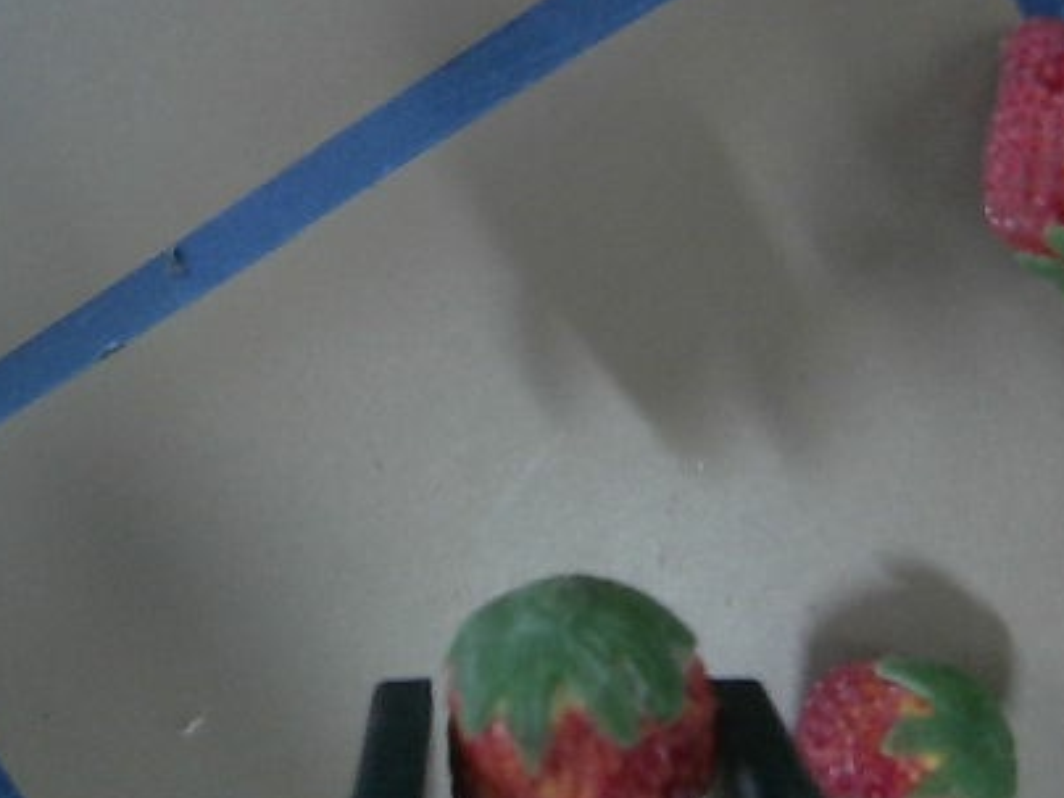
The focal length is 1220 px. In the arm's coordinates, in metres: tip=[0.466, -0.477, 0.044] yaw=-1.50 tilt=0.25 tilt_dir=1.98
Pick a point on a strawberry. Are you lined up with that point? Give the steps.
Strawberry: pixel (578, 733)
Spot straight below the gripper: (568, 755)
Gap right in the picture ≈ 0.005 m
Gap up in the picture ≈ 0.015 m
Picture right, in the arm's axes = (cos(yaw), sin(yaw)) = (cos(-1.50), sin(-1.50)) = (0.071, -0.997)
Picture up, in the arm's axes = (-sin(yaw), cos(yaw)) = (0.997, 0.071)
Move = gap right · picture right + gap up · picture up = 0.005 · (0.071, -0.997) + 0.015 · (0.997, 0.071) = (0.015, -0.004) m
Goal = tip + move = (0.466, -0.477) + (0.015, -0.004) = (0.481, -0.481) m
Distance to move = √(0.015² + (-0.004)²) = 0.016 m
Lined up (within 0.02 m)? 0.016 < 0.02, so yes
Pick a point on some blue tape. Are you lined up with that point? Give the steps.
Blue tape: pixel (499, 77)
Spot straight below the gripper: (568, 755)
Gap right in the picture ≈ -0.018 m
Gap up in the picture ≈ 0.087 m
Picture right, in the arm's axes = (cos(yaw), sin(yaw)) = (cos(-1.50), sin(-1.50)) = (0.071, -0.997)
Picture up, in the arm's axes = (-sin(yaw), cos(yaw)) = (0.997, 0.071)
Move = gap right · picture right + gap up · picture up = -0.018 · (0.071, -0.997) + 0.087 · (0.997, 0.071) = (0.085, 0.024) m
Goal = tip + move = (0.466, -0.477) + (0.085, 0.024) = (0.551, -0.453) m
Distance to move = √(0.085² + 0.024²) = 0.088 m
Lined up (within 0.02 m)? 0.088 ≥ 0.02, so no
